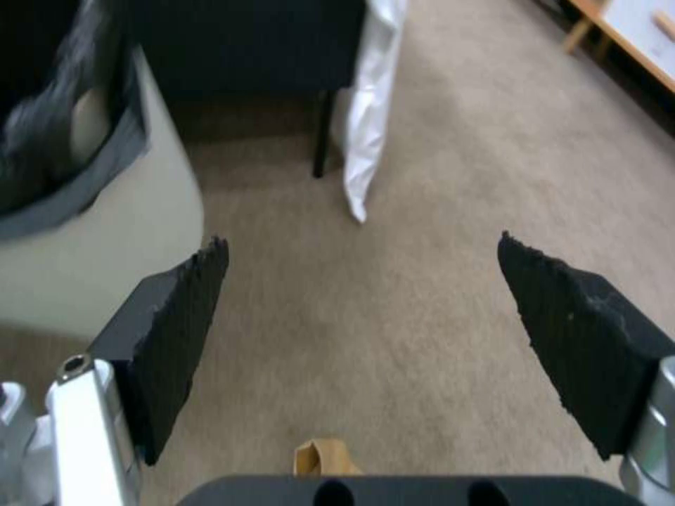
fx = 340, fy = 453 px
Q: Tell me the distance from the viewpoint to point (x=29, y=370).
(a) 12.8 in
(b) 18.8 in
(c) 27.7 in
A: b
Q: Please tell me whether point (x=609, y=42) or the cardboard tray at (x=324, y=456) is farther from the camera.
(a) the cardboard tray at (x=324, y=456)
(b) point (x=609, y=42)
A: b
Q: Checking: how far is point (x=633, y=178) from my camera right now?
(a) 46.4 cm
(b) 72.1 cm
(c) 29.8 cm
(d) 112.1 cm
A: d
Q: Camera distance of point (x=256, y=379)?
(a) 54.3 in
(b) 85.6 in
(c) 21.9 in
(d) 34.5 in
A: c
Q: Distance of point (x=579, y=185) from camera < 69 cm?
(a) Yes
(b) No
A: b
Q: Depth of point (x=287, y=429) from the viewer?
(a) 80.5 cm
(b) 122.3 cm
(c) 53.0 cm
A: c
